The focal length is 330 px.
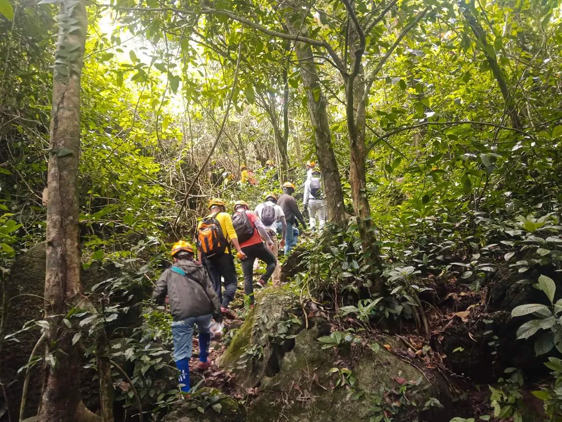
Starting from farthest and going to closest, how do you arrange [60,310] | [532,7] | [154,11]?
[532,7] → [154,11] → [60,310]

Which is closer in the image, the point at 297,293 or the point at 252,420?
the point at 252,420

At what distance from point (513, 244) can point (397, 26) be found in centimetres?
263

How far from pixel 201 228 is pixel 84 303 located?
9.50ft

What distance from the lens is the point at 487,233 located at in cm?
403

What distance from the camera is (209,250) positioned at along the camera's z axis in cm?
531

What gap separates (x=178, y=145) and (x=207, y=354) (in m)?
7.01

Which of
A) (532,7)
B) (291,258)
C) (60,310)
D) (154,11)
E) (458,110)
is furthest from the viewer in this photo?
(291,258)

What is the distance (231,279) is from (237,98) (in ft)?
9.69

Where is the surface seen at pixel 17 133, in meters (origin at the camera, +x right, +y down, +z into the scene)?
(-4.10, -1.20, 5.07)

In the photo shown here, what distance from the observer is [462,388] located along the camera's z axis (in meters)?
3.50

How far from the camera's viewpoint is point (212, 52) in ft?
16.4

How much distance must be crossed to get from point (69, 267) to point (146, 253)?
4211 mm

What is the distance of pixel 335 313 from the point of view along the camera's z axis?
12.8 feet

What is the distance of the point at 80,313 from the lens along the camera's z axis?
2373mm

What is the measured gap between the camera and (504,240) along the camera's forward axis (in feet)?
12.3

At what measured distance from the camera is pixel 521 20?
488 cm

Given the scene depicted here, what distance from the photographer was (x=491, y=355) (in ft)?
11.6

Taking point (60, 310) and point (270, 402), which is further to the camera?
point (270, 402)

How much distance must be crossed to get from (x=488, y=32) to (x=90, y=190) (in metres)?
7.13

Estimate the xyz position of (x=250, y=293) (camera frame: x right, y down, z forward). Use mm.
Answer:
(-546, 1462, 5801)

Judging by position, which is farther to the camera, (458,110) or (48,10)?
(458,110)

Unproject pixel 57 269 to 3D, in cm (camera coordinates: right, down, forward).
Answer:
(-165, 43, 241)
